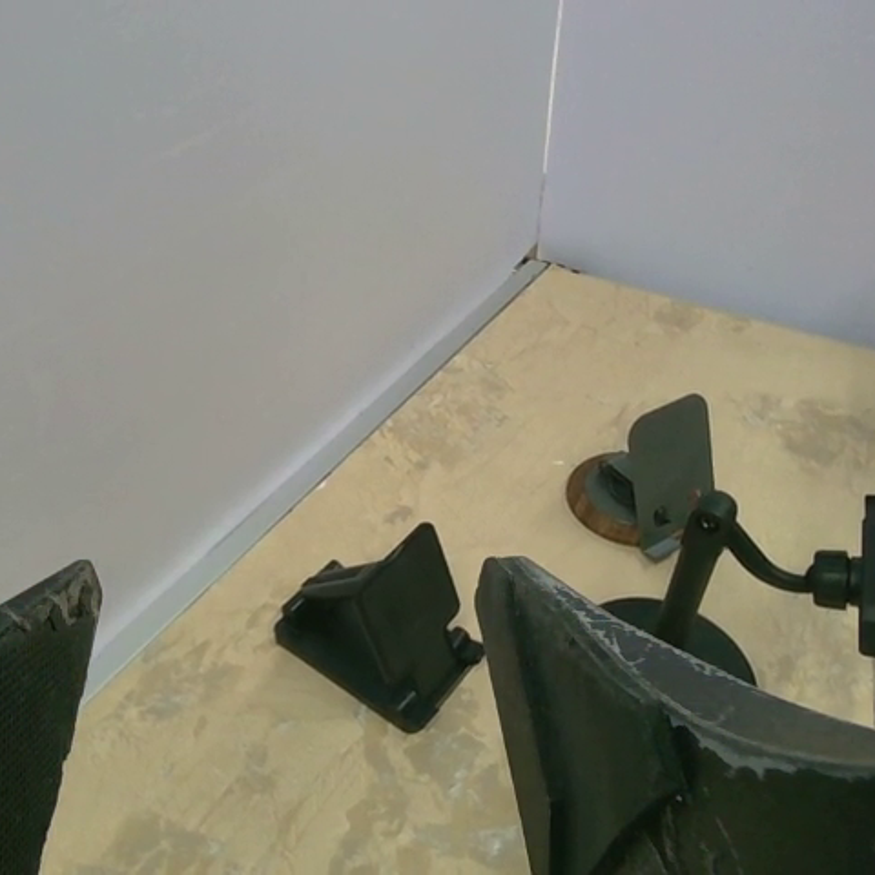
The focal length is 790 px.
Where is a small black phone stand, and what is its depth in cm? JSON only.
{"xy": [369, 615], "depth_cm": 40.8}
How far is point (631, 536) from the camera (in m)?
0.540
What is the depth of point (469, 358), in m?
0.728
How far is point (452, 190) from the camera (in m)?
0.699
